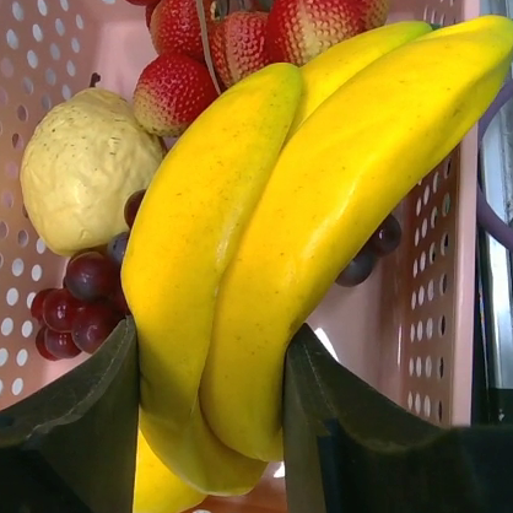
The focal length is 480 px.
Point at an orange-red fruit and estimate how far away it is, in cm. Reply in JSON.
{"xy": [174, 90], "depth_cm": 20.6}
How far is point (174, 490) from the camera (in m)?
0.185
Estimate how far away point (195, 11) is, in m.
0.214
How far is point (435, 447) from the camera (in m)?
0.040
